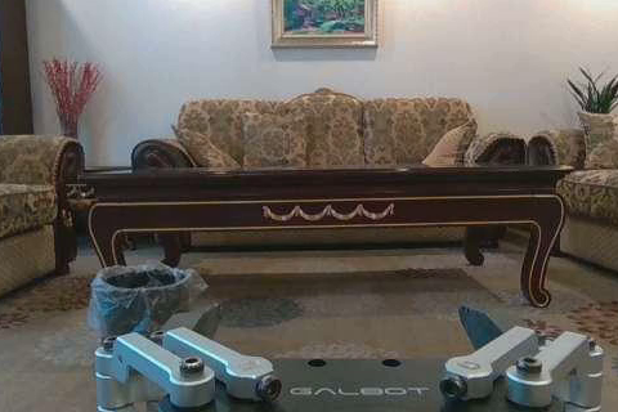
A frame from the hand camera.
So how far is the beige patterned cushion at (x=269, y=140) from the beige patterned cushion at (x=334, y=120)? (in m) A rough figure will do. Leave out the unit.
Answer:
0.50
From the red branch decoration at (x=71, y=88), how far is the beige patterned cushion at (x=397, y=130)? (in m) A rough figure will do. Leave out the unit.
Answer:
2.33
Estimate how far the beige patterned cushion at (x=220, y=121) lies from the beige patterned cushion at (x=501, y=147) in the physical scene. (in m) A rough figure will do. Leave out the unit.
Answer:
1.83
